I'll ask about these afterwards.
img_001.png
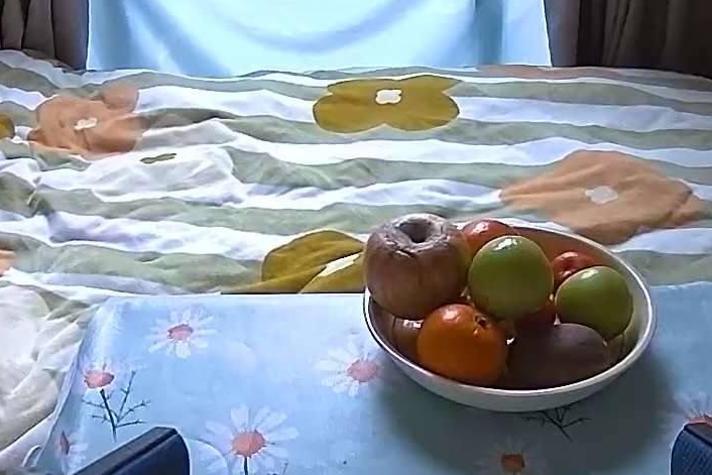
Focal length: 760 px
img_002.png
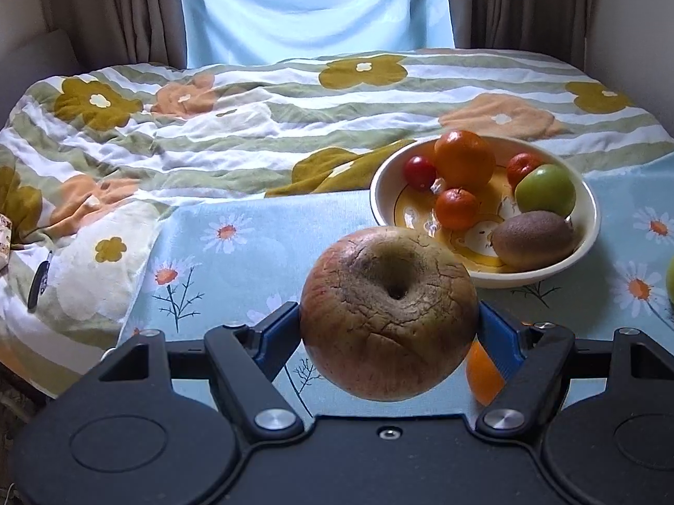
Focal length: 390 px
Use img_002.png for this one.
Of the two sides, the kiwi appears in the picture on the right.
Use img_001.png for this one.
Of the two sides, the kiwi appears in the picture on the right.
